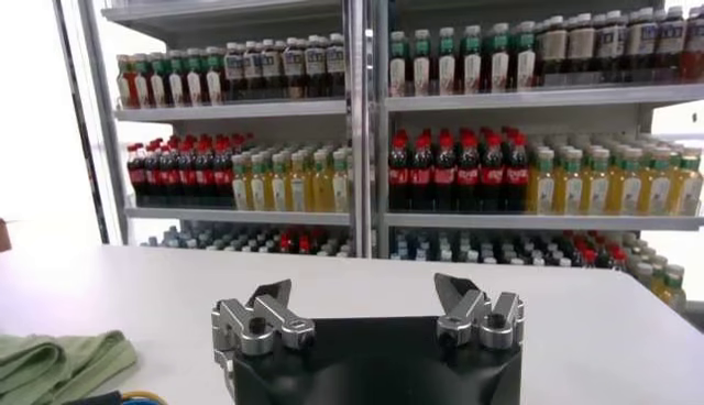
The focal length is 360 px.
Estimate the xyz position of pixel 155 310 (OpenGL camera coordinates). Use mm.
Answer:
(-283, -151, -505)

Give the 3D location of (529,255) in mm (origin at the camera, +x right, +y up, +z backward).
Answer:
(568, -170, -1172)

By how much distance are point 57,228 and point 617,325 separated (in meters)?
2.871

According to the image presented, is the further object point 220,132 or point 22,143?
point 22,143

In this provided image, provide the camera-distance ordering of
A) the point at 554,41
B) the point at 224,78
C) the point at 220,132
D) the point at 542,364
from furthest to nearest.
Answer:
the point at 220,132 → the point at 224,78 → the point at 554,41 → the point at 542,364

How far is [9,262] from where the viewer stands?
693 millimetres

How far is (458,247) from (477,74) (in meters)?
0.564

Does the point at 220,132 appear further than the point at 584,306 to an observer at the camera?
Yes

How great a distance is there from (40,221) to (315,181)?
217.0 cm

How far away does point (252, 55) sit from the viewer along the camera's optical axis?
1.171 meters

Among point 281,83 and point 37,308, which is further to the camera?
point 281,83

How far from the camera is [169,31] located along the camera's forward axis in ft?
4.718

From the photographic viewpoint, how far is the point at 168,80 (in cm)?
126.5

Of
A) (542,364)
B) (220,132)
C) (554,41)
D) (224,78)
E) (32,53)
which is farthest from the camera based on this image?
(32,53)

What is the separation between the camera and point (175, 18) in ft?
4.088

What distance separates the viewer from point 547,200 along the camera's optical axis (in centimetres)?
106.1

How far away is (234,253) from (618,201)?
3.393ft

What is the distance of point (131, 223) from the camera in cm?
214.2

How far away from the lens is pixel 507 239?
1295mm

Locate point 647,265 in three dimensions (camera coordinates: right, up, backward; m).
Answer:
(0.850, -0.180, -1.039)

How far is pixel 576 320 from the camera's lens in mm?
447

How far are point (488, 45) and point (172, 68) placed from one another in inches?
41.40

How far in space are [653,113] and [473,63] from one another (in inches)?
28.49
